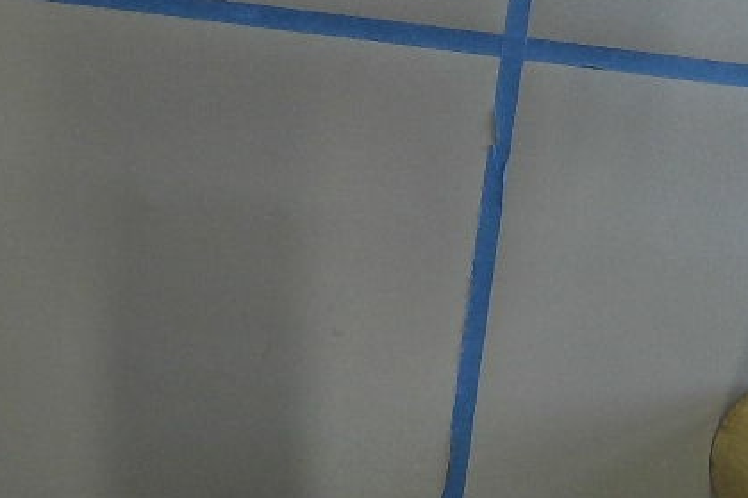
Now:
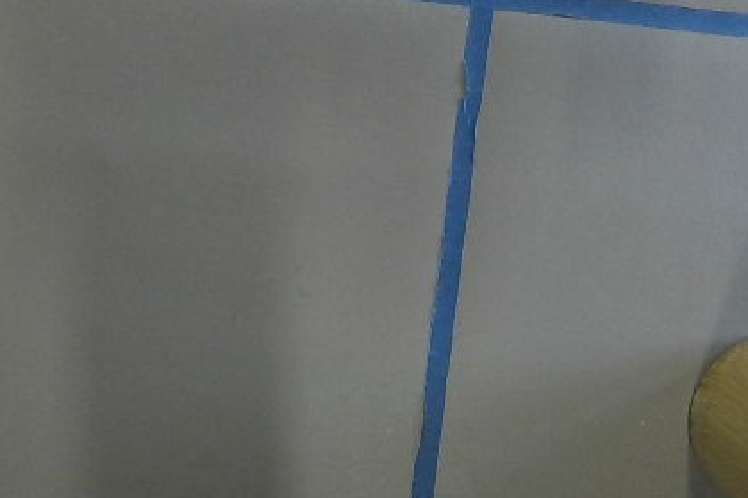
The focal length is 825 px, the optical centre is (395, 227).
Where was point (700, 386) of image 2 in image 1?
[721, 428]
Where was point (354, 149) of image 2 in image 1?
[386, 192]
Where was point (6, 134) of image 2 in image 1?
[51, 174]
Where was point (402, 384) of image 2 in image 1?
[430, 422]
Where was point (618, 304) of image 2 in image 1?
[642, 346]
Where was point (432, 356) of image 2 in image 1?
[460, 394]
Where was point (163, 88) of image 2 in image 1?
[203, 131]
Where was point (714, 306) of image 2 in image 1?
[736, 349]
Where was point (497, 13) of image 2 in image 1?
[526, 64]
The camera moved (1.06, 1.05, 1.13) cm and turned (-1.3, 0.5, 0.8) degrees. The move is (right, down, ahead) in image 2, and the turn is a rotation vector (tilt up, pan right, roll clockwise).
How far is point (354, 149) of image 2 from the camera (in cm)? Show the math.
Match in image 1: (386, 192)
Lens distortion: small
Without the rotation = (386, 192) rotated by (1.3, -0.5, -0.8) degrees = (378, 173)
Parallax in x = 378 − 354 = 24 px
Pixels from centre = 378 − 395 = -17 px
Depth = (focal length × move right − pixels from centre × move ahead) ÷ parallax = (825 × 1.06 − (-17) × 1.13) ÷ 24 = (874.5 − (-19.21)) ÷ 24 = 893.71 ÷ 24 = 37.2 cm
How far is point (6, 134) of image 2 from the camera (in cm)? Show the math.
Match in image 1: (51, 174)
Lens distortion: small
Without the rotation = (51, 174) rotated by (1.3, -0.5, -0.8) degrees = (41, 160)
Parallax in x = 41 − 6 = 35 px
Pixels from centre = 41 − 395 = -354 px
Depth = (focal length × move right − pixels from centre × move ahead) ÷ parallax = (825 × 1.06 − (-354) × 1.13) ÷ 35 = (874.5 − (-400.02)) ÷ 35 = 1274.52 ÷ 35 = 36.4 cm
